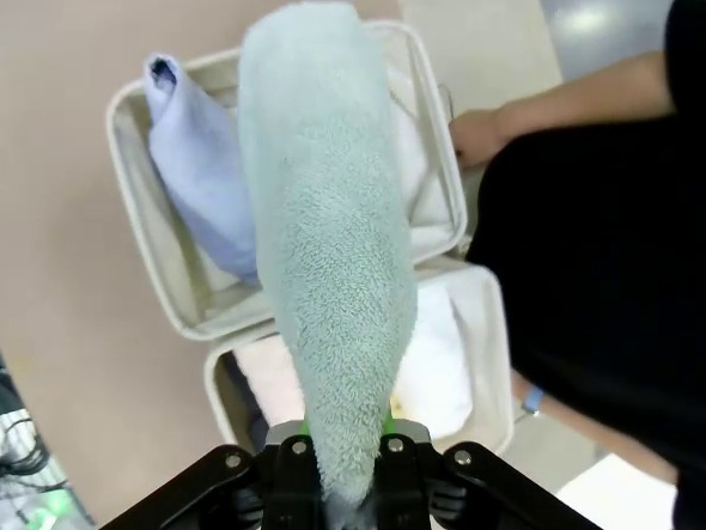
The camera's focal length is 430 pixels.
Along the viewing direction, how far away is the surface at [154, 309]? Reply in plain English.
It's about 45.1 centimetres away.
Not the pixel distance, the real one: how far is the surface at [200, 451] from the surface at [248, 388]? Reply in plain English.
That's roughly 16.4 centimetres.
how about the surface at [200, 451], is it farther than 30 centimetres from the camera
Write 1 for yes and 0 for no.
1
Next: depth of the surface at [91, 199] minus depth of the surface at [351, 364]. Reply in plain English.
My estimate is 30.7 centimetres.
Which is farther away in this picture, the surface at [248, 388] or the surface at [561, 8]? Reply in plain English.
The surface at [561, 8] is the more distant one.
